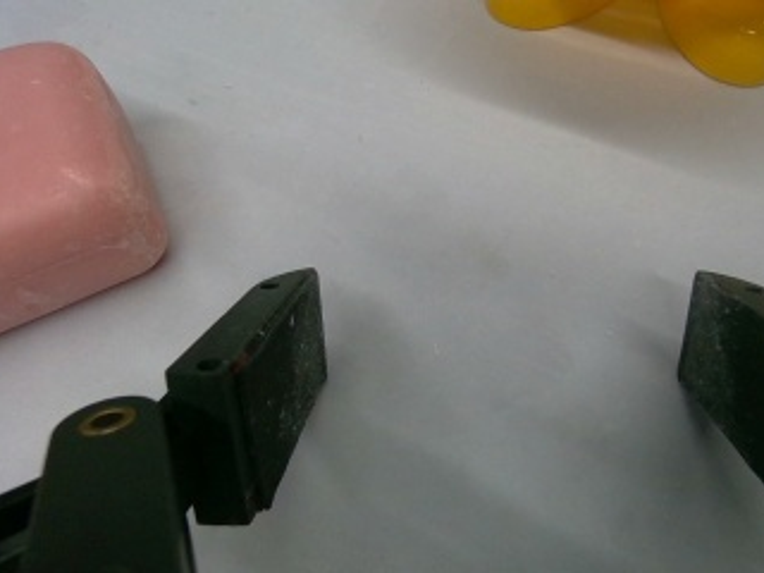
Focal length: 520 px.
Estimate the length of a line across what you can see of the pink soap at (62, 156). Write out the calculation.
Physical size ≈ 5.6 cm
Endpoints: (62, 46), (62, 309)
Apparent size = 309 - 46 = 263 px
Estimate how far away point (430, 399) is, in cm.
10.2
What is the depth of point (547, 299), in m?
0.112
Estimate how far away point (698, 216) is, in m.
0.122
